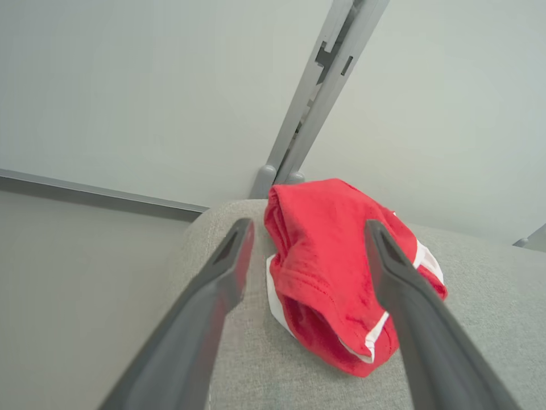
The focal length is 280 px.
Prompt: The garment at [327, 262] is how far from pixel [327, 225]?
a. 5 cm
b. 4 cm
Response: b

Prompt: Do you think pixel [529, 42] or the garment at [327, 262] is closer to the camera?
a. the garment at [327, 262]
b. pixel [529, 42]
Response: a

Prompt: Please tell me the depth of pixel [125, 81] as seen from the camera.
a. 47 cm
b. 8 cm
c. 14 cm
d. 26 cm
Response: a

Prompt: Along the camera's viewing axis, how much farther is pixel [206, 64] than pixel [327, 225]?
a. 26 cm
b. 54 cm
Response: a

